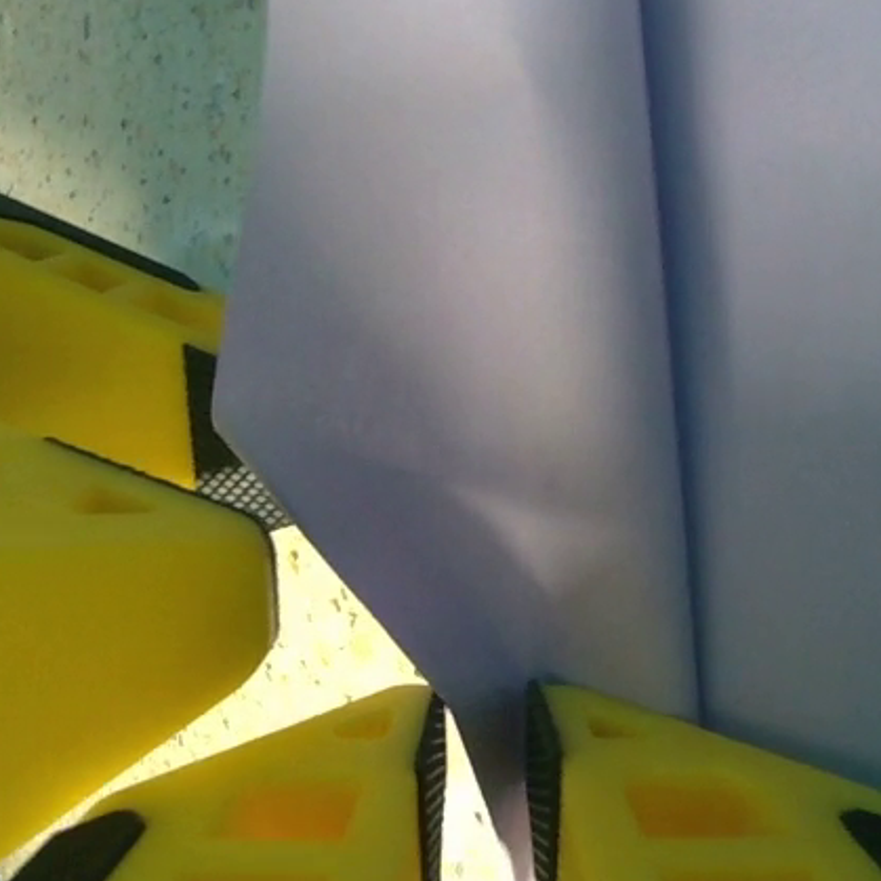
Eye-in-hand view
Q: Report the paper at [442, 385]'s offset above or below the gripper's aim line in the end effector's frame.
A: 0.038 m up
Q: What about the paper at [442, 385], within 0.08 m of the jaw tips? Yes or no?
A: yes
